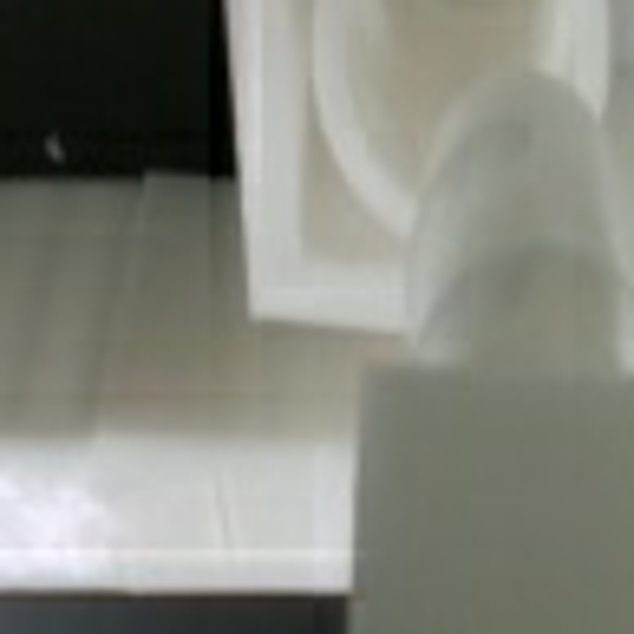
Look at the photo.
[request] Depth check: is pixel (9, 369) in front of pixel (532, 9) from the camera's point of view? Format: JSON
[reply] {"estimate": false}
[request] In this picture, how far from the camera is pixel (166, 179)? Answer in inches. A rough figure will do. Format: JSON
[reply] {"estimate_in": 7}
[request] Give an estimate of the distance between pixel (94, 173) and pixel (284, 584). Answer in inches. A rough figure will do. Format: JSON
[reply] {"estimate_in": 2}
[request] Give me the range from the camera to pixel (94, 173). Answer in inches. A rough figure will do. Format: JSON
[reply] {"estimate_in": 7}
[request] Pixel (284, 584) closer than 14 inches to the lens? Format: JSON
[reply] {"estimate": true}
